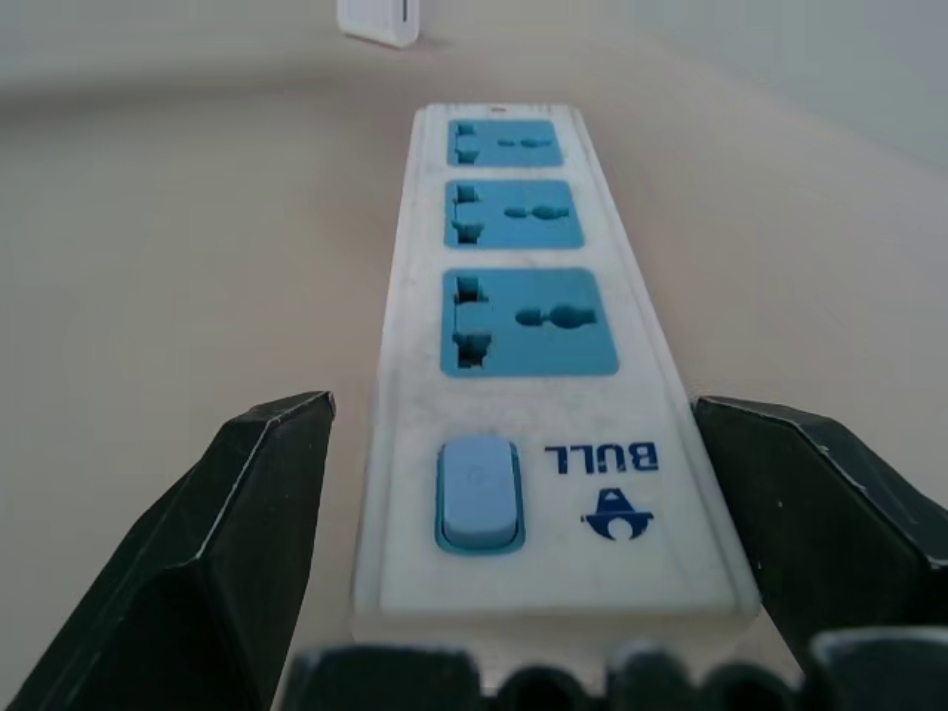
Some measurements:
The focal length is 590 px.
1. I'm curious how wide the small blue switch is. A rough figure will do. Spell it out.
twelve millimetres
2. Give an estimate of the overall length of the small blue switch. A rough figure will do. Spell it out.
eighteen millimetres
